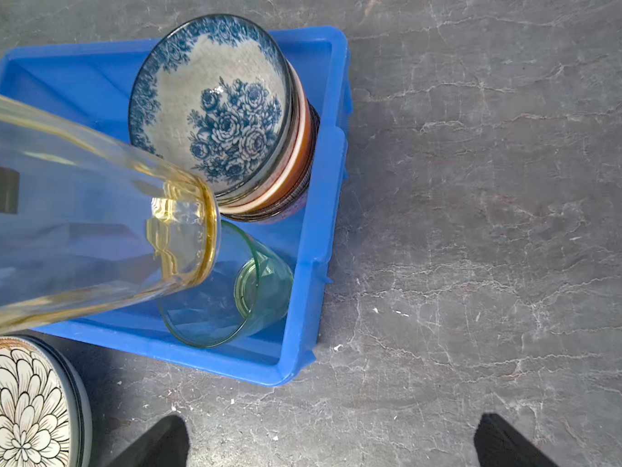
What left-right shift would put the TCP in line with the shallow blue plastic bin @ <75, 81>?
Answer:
Left: 26.8 cm.
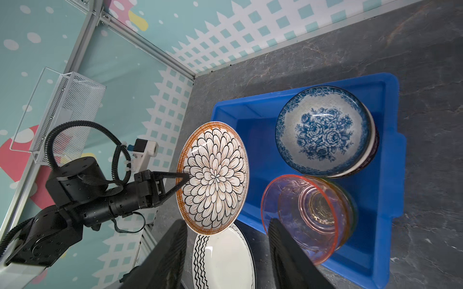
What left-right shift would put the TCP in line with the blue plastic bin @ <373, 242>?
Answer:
Right: 16.9 cm.
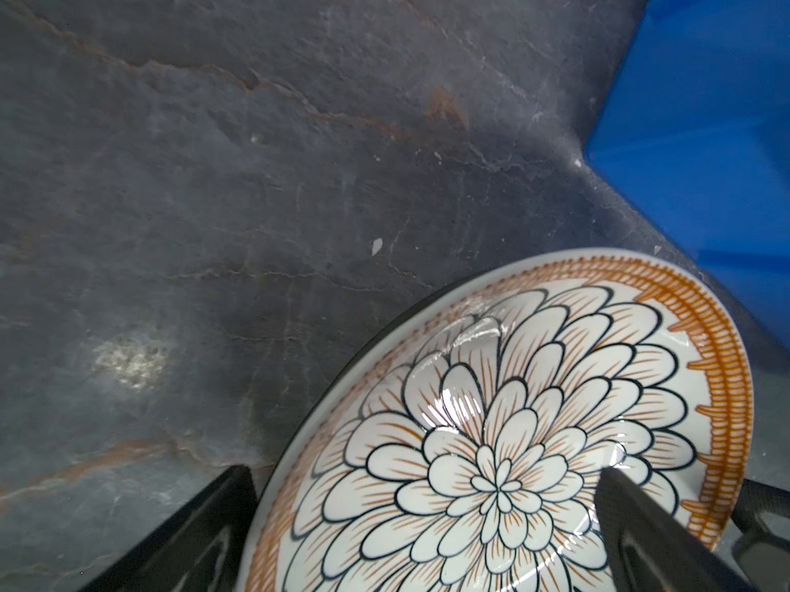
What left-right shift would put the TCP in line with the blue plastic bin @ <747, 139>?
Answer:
Right: 10.0 cm.
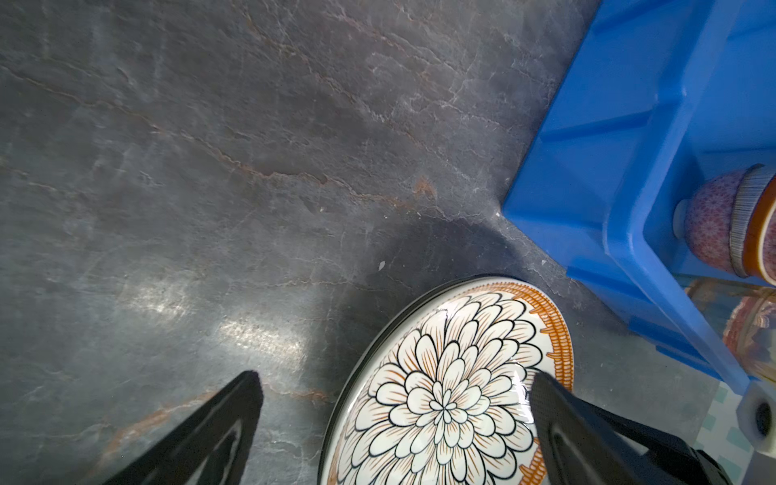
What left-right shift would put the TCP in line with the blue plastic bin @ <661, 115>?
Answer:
Right: 13.9 cm.
